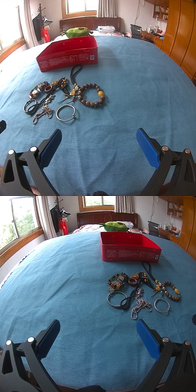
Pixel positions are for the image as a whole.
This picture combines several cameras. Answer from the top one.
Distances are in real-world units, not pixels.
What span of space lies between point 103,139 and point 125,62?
0.312m

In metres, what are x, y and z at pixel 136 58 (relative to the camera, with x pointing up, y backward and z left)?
(0.194, -0.390, -0.186)

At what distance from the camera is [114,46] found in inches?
19.21

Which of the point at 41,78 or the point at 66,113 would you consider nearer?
the point at 66,113

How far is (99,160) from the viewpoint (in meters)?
0.141

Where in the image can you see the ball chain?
[43,113]

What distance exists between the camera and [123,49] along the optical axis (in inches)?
17.85

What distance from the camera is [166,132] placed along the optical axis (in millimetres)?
165

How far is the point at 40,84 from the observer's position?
26.0 centimetres

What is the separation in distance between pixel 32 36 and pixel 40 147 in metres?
2.402

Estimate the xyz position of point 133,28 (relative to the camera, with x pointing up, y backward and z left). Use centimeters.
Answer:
(174.0, -167.8, -86.3)

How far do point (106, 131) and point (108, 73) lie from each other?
193 mm

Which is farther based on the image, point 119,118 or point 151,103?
point 151,103

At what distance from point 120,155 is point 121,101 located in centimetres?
12.8

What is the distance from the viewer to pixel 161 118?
191mm

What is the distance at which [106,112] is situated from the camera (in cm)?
20.6

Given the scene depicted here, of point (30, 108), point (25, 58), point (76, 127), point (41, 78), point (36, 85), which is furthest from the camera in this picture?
point (25, 58)

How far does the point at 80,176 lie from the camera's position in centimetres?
11.9
